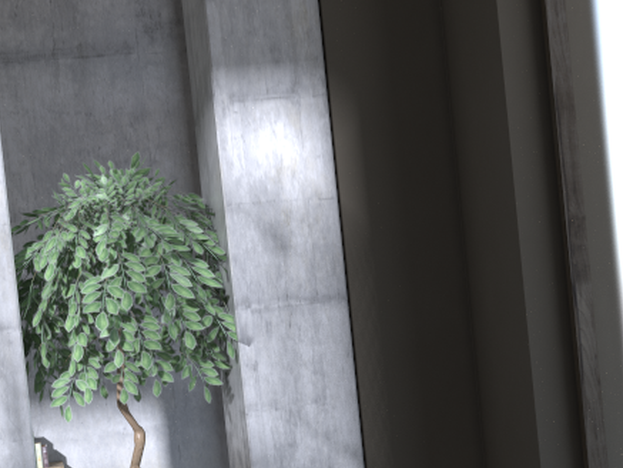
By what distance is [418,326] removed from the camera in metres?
4.49

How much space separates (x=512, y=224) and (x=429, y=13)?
93 cm

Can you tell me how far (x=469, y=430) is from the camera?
4511 millimetres

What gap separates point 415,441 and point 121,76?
158 inches

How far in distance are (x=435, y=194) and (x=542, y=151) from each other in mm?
542

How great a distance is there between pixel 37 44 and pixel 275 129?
143 inches

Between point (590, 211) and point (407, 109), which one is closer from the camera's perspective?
point (590, 211)

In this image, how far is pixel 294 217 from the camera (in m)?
4.43

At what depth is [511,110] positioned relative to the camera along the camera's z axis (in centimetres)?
409

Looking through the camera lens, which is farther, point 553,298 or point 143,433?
point 143,433

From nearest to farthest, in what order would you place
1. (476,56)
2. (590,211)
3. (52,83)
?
(590,211)
(476,56)
(52,83)

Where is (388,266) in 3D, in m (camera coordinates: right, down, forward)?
(0.27, 0.12, 4.49)

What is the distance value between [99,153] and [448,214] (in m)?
3.63

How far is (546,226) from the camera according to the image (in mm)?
4095

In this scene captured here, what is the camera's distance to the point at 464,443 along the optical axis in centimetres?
450

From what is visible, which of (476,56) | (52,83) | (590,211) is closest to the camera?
(590,211)

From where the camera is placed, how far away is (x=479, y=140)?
4.33 meters

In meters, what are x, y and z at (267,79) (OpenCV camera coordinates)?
(-0.16, -0.54, 4.44)

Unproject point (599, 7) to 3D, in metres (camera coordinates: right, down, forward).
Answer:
(0.86, -0.67, 3.87)

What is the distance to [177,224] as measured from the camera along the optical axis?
4.57 meters

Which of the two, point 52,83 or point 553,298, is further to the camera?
point 52,83

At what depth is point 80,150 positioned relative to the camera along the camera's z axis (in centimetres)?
765

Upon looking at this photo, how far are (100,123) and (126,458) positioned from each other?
81.2 inches
